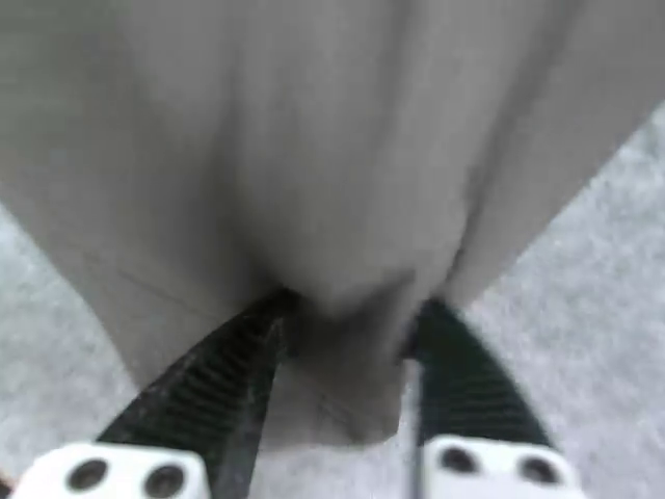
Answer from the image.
> I want to know how far the spot at 33,434 is from the camera.
172 mm
> distance from the spot at 499,295 to the spot at 110,340?
118 mm
> I need to know which of the spot at 110,340 and the spot at 646,186 is farther from the camera.
The spot at 110,340
